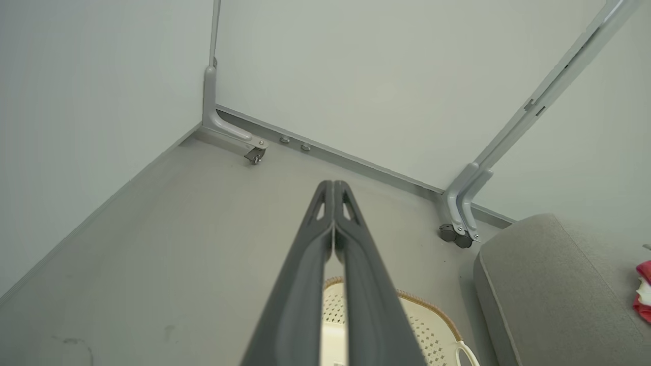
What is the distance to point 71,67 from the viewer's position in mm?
306

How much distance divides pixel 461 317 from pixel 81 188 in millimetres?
901

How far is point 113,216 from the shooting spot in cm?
54.6

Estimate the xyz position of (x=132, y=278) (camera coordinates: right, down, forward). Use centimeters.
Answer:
(-38.1, 20.5, 47.2)

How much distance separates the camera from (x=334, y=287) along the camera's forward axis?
0.44m

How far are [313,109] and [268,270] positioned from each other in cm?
52.0

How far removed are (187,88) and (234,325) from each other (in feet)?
1.81

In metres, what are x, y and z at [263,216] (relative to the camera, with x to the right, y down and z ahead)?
(-0.174, 0.117, 0.690)

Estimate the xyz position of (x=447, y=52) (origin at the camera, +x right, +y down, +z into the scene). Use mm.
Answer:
(343, -347, 697)

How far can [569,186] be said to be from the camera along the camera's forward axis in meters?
0.91

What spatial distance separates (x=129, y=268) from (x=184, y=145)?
41.1 cm

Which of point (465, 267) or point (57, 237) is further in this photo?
point (465, 267)

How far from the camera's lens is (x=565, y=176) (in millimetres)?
885

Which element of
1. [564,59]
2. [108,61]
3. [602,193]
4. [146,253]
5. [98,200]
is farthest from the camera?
[602,193]

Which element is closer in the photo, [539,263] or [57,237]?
[57,237]

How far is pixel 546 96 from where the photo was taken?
73.9 centimetres

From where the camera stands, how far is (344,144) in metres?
0.91

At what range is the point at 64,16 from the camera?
27.2 centimetres

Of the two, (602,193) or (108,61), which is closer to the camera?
(108,61)

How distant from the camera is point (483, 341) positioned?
636 mm

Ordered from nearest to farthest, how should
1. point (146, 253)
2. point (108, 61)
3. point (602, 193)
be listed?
point (108, 61) < point (146, 253) < point (602, 193)

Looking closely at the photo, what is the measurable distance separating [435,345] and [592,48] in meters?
0.88

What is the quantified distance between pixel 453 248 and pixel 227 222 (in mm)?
750
